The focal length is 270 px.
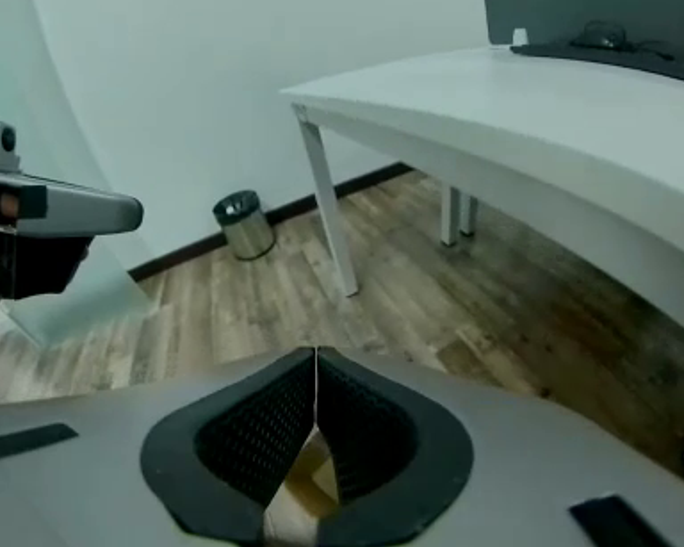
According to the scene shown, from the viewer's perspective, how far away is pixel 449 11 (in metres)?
1.071

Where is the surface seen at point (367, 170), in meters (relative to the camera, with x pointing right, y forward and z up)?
(0.163, 1.545, 0.621)

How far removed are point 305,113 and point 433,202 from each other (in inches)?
40.08

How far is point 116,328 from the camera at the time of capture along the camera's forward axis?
1153 millimetres

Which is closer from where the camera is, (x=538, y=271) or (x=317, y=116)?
(x=317, y=116)

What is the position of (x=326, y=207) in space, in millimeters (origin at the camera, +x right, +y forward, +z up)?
(-44, 777, 193)

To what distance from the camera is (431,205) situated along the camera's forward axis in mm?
1341

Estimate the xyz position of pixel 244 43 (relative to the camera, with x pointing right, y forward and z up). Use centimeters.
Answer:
(-43.5, 88.3, 101.5)

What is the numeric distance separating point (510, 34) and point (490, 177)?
0.683 metres

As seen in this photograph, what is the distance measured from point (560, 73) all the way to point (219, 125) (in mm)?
1298

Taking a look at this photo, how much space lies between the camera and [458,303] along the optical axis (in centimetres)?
93.1

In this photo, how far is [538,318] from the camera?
0.811 m

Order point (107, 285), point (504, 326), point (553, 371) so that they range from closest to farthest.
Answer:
1. point (553, 371)
2. point (504, 326)
3. point (107, 285)

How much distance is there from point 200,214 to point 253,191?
0.339m

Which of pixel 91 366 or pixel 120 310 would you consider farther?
pixel 120 310

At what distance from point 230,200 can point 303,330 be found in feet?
2.505

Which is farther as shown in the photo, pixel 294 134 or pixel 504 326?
pixel 294 134

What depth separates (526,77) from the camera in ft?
0.737

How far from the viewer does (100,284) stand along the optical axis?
105.0 cm

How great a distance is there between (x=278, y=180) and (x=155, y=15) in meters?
1.015

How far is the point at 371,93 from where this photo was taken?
0.281 metres

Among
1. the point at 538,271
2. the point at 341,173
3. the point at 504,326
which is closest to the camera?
the point at 504,326

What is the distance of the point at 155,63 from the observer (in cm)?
78.8
